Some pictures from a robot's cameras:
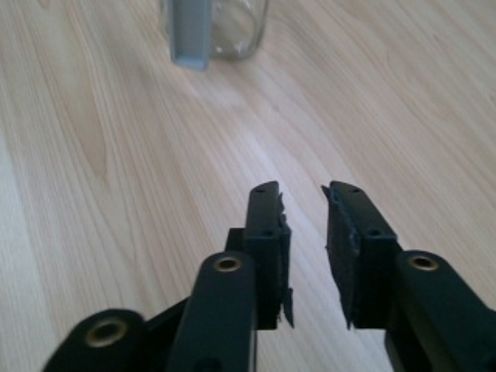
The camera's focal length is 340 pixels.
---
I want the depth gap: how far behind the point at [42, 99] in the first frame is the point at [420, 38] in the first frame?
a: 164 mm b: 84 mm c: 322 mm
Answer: b
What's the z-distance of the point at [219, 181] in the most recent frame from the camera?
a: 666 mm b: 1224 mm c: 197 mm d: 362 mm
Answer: c
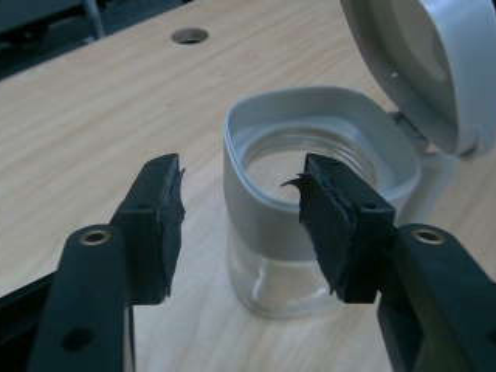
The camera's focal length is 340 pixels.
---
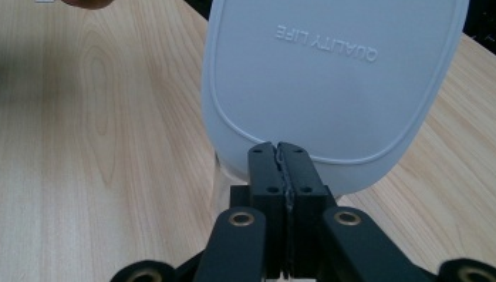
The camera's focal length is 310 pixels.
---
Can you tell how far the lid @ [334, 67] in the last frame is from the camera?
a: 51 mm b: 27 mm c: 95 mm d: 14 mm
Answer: c
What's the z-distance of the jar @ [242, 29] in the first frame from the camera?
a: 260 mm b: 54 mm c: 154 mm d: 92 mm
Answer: a
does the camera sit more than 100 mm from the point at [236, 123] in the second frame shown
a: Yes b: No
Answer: a
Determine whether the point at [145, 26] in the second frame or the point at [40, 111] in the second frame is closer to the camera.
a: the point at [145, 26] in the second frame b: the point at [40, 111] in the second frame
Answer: b
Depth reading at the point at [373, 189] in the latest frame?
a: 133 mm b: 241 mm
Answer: b
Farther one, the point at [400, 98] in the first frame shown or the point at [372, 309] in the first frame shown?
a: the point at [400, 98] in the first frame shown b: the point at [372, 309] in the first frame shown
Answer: a
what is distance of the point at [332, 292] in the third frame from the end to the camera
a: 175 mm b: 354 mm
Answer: a
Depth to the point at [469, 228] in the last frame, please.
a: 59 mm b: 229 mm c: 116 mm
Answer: b
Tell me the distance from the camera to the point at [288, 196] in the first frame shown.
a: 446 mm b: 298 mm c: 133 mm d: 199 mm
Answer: d
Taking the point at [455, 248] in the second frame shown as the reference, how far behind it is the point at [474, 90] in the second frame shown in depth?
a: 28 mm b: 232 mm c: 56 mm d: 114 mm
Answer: c
